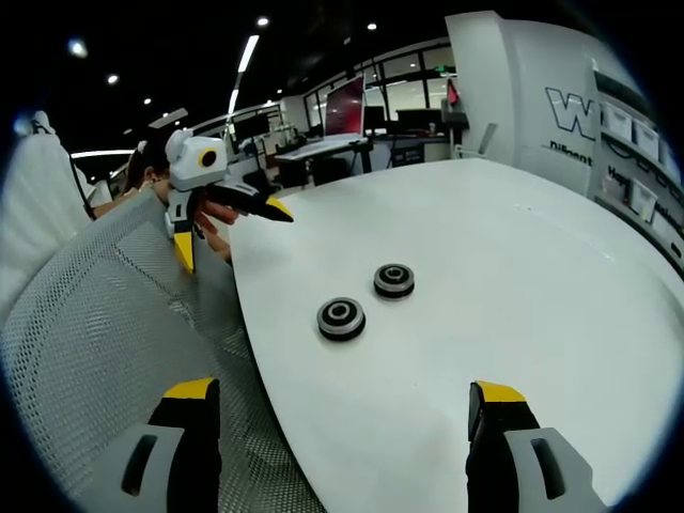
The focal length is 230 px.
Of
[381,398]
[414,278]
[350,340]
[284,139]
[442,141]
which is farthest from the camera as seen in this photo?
[284,139]

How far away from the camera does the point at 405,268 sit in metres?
0.230

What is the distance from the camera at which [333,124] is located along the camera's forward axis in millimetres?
698

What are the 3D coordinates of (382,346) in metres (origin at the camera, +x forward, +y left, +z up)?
(0.183, -0.031, -0.065)

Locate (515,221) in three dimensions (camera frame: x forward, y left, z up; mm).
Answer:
(306, -296, 85)

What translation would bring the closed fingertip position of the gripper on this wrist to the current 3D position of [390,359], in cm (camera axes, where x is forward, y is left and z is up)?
(4.6, -3.3, -1.1)

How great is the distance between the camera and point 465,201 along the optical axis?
15.21 inches

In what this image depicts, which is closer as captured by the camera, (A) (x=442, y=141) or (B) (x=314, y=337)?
(B) (x=314, y=337)

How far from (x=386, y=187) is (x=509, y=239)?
309 millimetres

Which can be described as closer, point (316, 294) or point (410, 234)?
point (316, 294)

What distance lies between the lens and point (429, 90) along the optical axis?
2.063 metres

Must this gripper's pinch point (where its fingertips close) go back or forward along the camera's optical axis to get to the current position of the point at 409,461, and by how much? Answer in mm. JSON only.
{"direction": "back", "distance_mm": 21}

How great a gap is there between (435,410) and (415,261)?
0.176 meters

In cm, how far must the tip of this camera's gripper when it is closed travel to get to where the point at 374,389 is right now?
4.3

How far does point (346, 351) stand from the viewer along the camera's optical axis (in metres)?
0.185

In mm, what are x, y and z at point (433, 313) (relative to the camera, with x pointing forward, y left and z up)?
(200, -83, -41)

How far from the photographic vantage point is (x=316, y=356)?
0.606 ft

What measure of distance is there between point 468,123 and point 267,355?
2291mm

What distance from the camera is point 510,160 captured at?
4.185 feet

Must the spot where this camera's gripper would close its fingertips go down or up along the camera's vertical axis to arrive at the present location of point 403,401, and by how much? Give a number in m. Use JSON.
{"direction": "down", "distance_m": 0.033}

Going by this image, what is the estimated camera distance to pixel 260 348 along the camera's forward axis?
0.198 meters

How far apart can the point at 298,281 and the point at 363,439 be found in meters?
0.191

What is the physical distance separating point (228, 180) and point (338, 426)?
31.4 centimetres

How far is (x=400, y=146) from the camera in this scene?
1.671m

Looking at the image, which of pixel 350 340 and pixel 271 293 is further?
pixel 271 293

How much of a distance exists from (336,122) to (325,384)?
0.810 metres

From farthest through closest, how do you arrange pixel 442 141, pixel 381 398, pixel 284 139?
pixel 284 139, pixel 442 141, pixel 381 398
